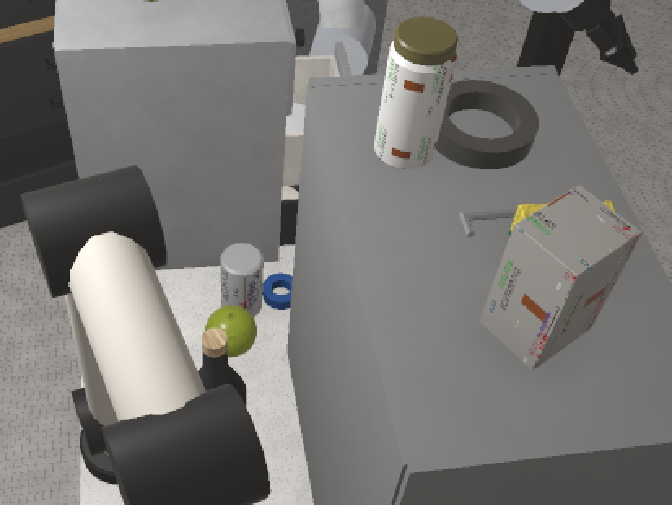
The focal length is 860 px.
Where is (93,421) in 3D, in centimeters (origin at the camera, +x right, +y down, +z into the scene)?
(-31.1, 21.6, 108.3)

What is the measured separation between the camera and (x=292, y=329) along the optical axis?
1266 mm

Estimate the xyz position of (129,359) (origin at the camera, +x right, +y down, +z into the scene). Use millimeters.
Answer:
(-155, 80, 635)

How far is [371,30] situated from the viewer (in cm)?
159.2

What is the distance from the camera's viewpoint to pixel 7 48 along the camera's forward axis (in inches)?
81.78

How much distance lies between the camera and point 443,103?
2.715ft

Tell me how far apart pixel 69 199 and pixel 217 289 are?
28.99 inches

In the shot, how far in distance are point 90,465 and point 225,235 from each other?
43.1 centimetres

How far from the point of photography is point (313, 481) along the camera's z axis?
117.0cm

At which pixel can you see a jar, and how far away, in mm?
[415,92], 802 mm

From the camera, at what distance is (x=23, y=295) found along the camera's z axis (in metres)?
2.375

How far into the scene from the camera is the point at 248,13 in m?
1.176

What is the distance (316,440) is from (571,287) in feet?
1.804

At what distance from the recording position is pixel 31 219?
67.4 cm

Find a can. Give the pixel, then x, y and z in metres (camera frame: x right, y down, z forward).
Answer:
(243,277), at (-0.141, 0.038, 1.295)

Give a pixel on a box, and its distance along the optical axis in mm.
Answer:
[557,274], 653 mm
